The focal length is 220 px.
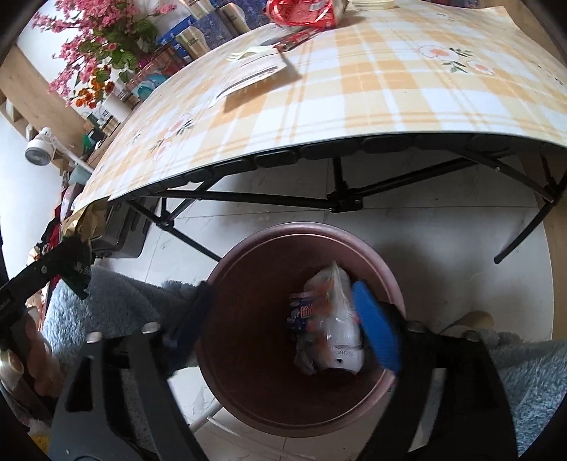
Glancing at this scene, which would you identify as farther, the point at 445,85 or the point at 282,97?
the point at 282,97

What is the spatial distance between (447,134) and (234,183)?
34.59 inches

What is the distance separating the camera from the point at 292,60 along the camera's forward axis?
0.548ft

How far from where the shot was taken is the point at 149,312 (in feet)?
0.883

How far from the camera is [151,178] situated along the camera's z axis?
0.164 m

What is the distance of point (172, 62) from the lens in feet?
2.005

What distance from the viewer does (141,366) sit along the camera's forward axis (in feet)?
0.163

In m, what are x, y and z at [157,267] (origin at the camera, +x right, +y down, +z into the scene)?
(-0.593, 0.188, 0.887)

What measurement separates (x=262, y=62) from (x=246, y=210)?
0.659 meters

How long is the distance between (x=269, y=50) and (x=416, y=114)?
19.7 cm

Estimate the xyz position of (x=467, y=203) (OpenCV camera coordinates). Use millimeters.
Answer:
(543, -73, 473)

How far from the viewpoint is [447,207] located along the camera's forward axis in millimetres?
500

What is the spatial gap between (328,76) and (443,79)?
0.083m

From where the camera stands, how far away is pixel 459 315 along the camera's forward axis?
37.9 cm

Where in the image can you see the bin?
(260, 319)

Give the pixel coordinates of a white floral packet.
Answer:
(337, 330)

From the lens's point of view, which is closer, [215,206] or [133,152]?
[133,152]

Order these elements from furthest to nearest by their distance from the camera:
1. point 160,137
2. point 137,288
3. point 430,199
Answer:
point 430,199
point 137,288
point 160,137

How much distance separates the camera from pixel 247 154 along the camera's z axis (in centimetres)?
11.8
